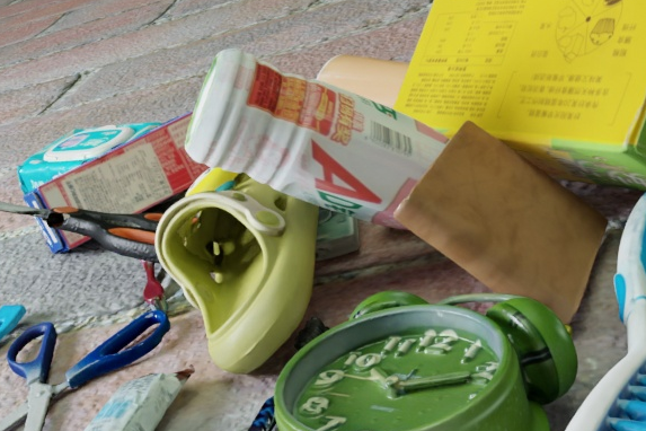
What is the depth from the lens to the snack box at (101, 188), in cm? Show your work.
Edges: (39, 227), (204, 170)
True size across the view ≈ 14.3 cm
Size in pixels = √((204 - 39)² + (227 - 170)²) = 175 px
Focal length ≈ 1030 px
Distance from the camera = focal length · true size / size in pixels = 1030 · 14.3 / 175 = 84.2 cm
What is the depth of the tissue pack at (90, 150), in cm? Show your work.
Edges: (23, 192), (157, 122)
True size across the view ≈ 13.8 cm
Size in pixels = √((157 - 23)² + (192 - 122)²) = 151 px
Distance from the camera = focal length · true size / size in pixels = 1030 · 13.8 / 151 = 94.1 cm
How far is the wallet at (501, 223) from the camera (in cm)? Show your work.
Edges: (429, 167), (588, 282)
True size across the view ≈ 10.4 cm
Size in pixels = √((588 - 429)² + (282 - 167)²) = 196 px
Distance from the camera = focal length · true size / size in pixels = 1030 · 10.4 / 196 = 54.7 cm
